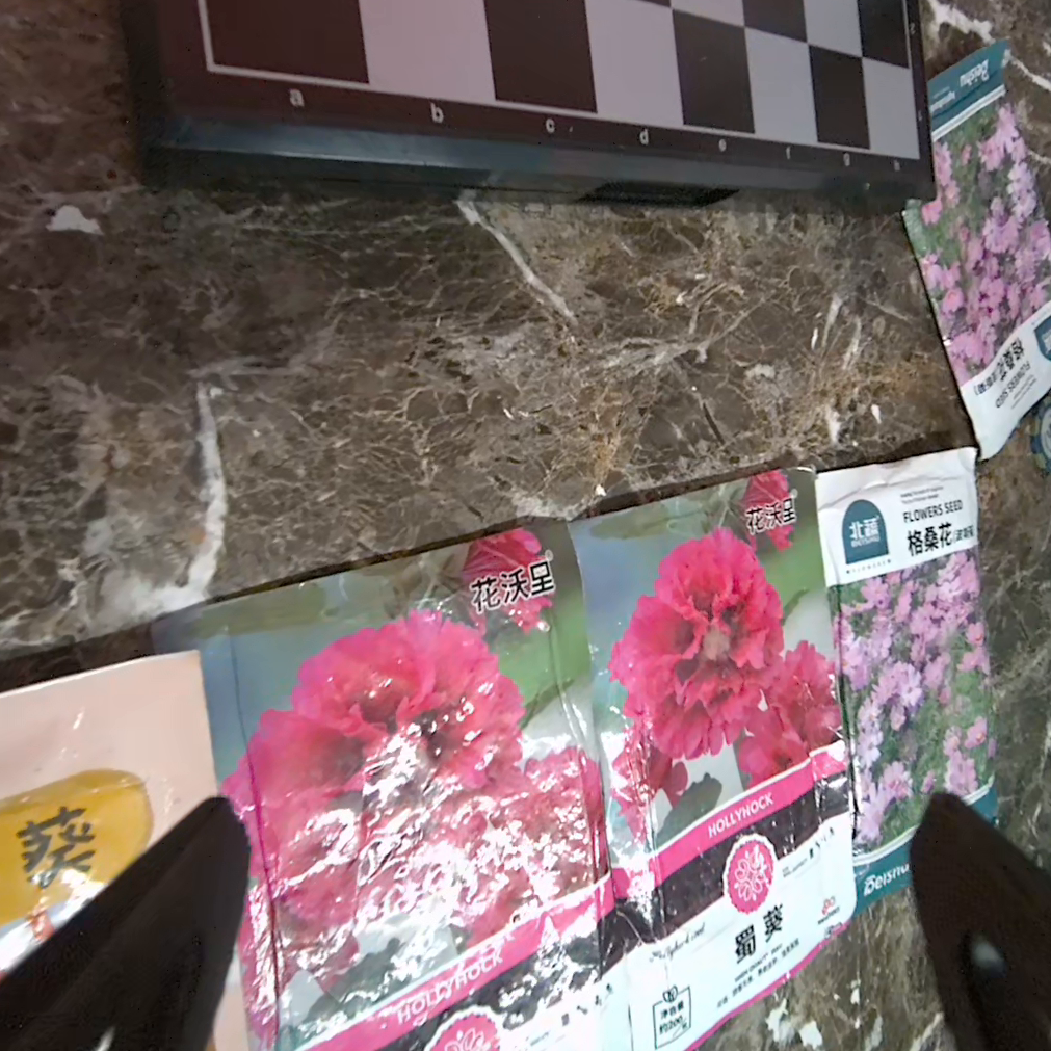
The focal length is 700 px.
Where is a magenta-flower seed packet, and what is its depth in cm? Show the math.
Pixel: (706, 590)
Endpoints: (693, 492), (743, 1005)
Apparent size = √((743 - 693)² + (1005 - 492)²) = 515 px
True size ≈ 17.1 cm
Depth = focal length × true size / apparent size = 700 × 17.1 / 515 = 23.2 cm
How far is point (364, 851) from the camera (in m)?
0.18
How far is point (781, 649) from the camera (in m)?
0.26
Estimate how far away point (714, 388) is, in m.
0.25
